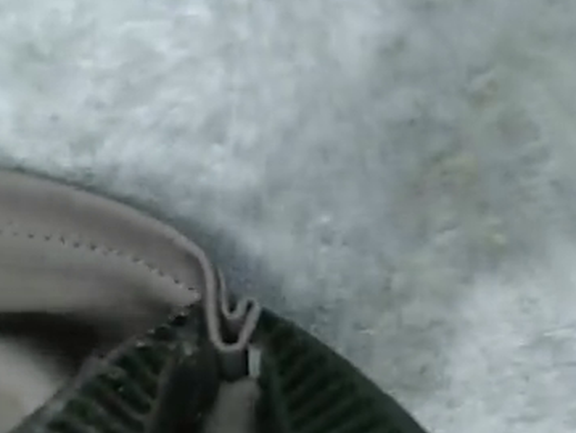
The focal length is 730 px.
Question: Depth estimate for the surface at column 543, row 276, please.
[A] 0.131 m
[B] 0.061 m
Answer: A

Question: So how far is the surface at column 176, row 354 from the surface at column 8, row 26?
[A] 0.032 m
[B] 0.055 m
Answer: B

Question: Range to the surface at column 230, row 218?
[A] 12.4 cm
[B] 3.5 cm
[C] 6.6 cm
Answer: A

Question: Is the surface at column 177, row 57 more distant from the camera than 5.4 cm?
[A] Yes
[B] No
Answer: A

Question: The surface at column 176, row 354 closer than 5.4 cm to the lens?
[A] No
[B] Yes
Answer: A

